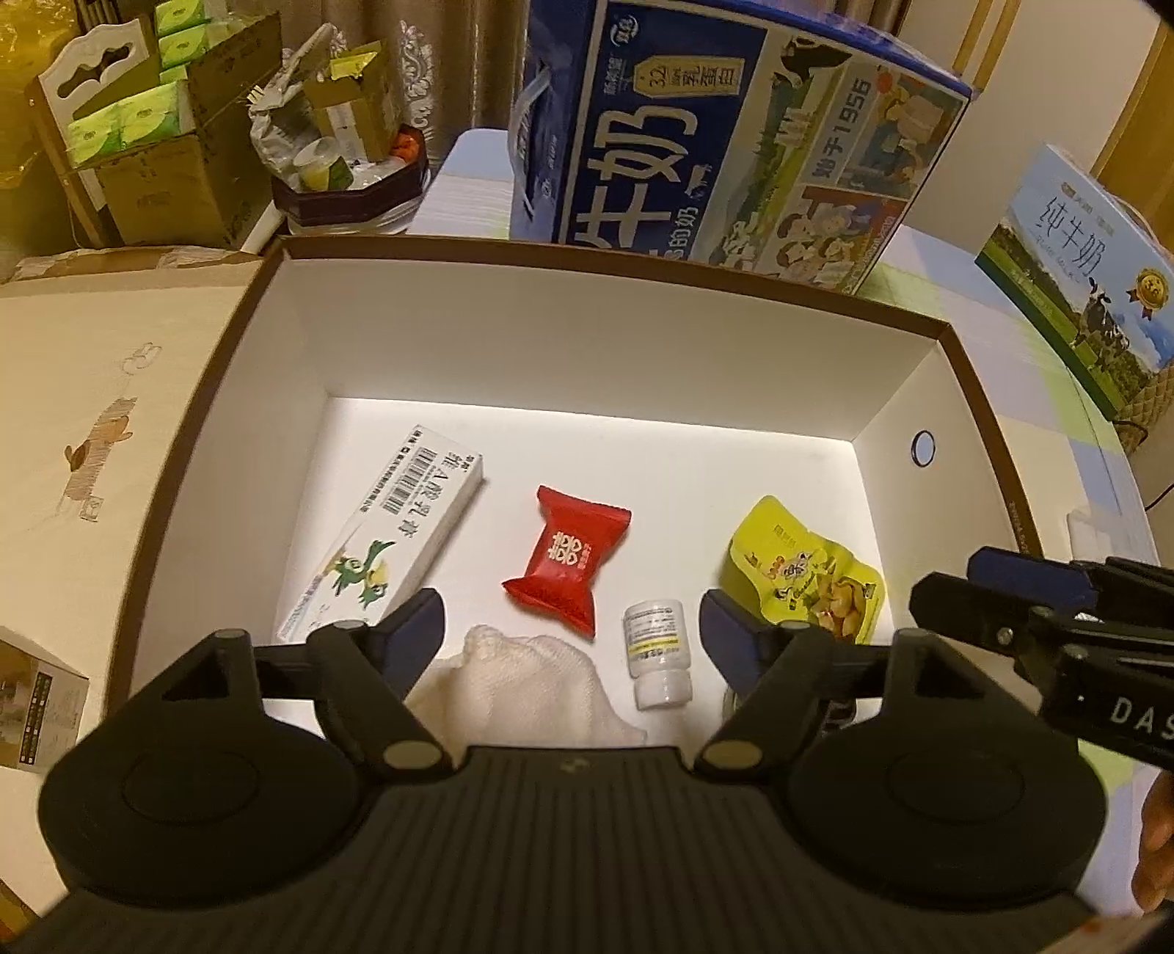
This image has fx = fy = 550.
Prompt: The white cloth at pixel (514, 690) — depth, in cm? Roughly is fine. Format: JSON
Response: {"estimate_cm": 18}

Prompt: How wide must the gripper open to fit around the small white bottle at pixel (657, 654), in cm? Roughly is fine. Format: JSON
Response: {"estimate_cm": 3}

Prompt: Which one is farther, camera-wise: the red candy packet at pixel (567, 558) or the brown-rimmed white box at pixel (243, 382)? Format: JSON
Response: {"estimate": "red candy packet"}

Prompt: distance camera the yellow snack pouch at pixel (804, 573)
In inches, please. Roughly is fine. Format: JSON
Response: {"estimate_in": 10}

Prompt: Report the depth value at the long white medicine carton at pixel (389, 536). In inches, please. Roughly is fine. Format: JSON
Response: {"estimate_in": 9}

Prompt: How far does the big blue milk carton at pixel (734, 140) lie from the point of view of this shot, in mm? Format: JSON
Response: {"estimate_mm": 249}

